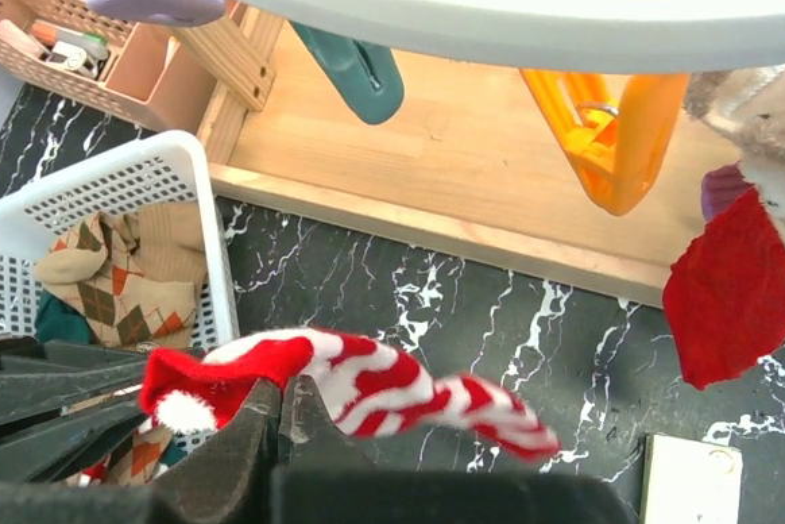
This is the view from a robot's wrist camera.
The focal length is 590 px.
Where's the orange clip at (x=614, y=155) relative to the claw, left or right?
right
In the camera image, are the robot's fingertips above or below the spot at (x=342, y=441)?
above
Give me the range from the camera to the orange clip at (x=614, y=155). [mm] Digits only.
124
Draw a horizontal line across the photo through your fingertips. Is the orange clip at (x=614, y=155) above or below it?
above
